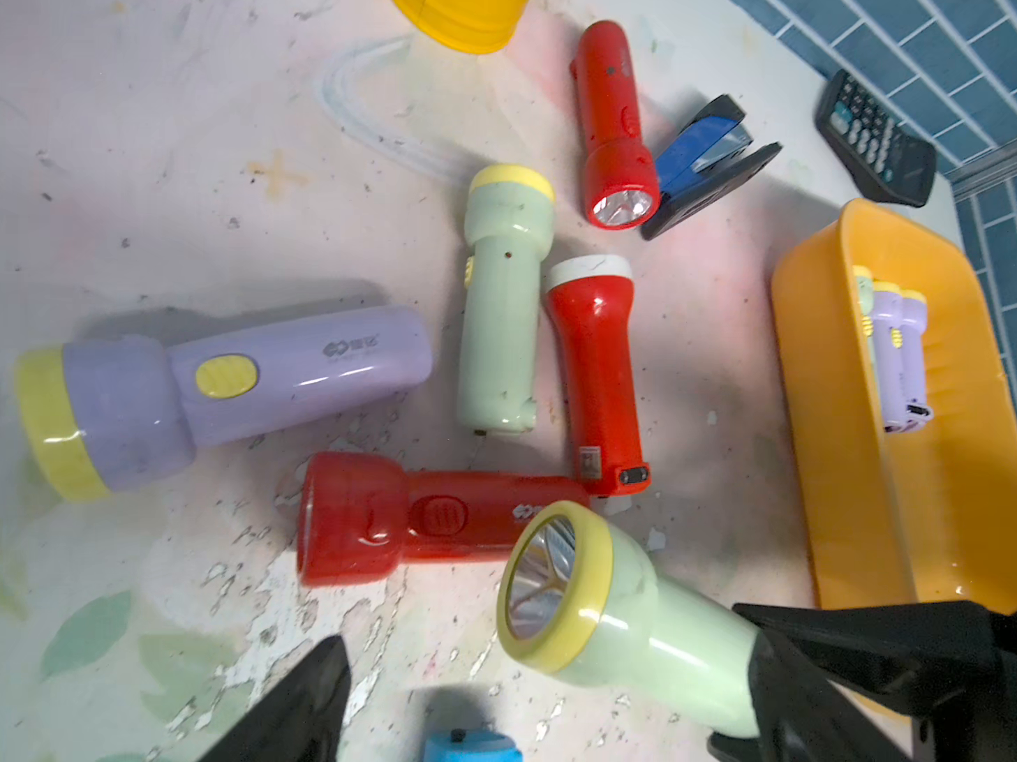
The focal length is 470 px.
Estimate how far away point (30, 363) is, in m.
0.13
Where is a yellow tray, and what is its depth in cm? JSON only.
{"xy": [924, 525], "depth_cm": 43.6}
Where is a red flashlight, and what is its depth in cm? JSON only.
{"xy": [622, 190], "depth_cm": 27.7}
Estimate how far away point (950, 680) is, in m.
0.14
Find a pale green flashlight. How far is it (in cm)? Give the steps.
Location: (510, 205)
Edge pixels: (496, 430), (512, 165)
Apparent size = √((512 − 496)² + (430 − 165)²) = 265 px
Physical size ≈ 12.0 cm
Distance = focal length × physical size / apparent size = 470 × 12.0 / 265 = 21.3 cm
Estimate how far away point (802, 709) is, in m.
0.07
